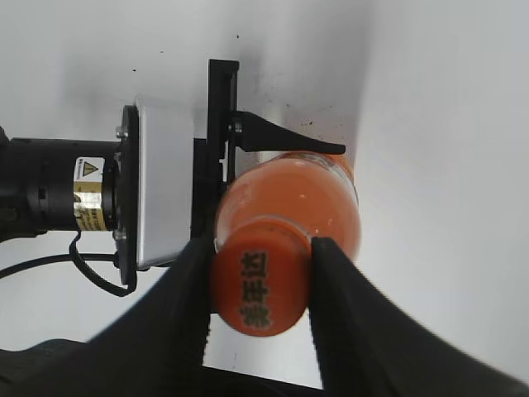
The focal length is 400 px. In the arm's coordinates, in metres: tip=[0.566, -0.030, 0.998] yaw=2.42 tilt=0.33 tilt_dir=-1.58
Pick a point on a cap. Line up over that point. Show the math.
Cap: pixel (258, 285)
Going straight down, the gripper lands at: (262, 269)
Gap right in the image: about 0.002 m
Gap up in the image: about 0.002 m
Image right, in the arm's axes = (cos(yaw), sin(yaw)) = (cos(2.42), sin(2.42)) = (-0.751, 0.661)
Image up, in the arm's axes = (-sin(yaw), cos(yaw)) = (-0.661, -0.751)
Move = gap right * image right + gap up * image up = 0.002 * (-0.751, 0.661) + 0.002 * (-0.661, -0.751) = (-0.003, 0.000) m
Target = tip + move = (0.566, -0.030) + (-0.003, 0.000) = (0.563, -0.030) m
Distance to move = sqrt((-0.003)^2 + 0.000^2) = 0.003 m
Lined up to begin with (within 0.02 m)? 0.003 < 0.02, so yes
